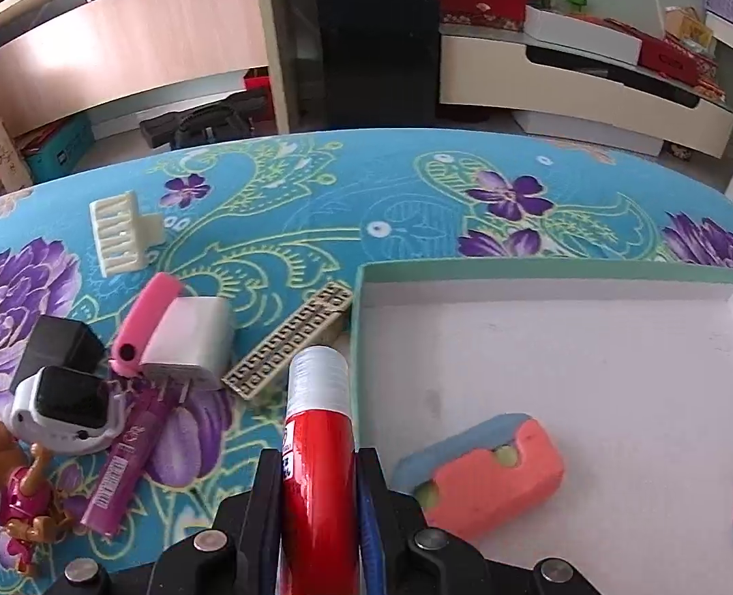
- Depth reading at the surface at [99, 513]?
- 5.5 inches
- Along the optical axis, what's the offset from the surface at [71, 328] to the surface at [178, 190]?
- 4.6 inches
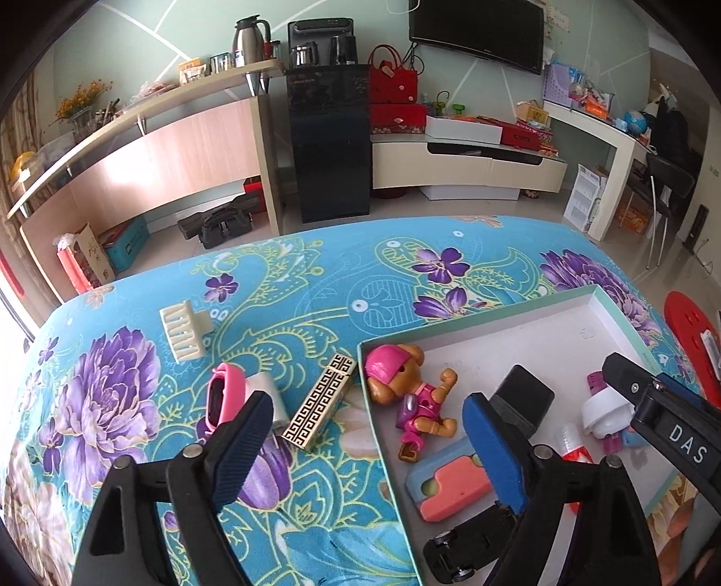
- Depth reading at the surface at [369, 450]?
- 7.0 inches
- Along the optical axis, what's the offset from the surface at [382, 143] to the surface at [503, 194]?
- 14.5 inches
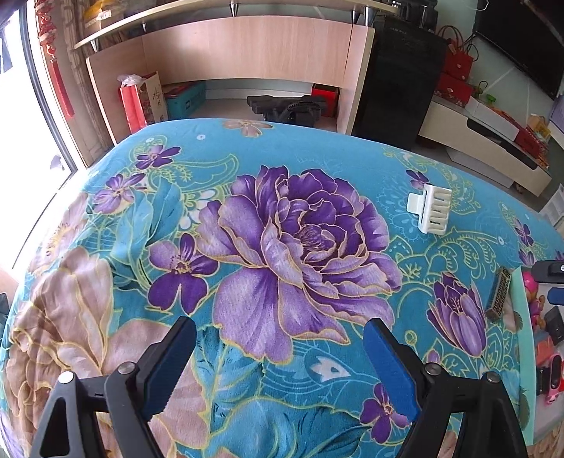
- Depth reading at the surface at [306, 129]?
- 13.7 inches
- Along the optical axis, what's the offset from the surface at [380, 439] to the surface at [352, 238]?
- 4.6 inches
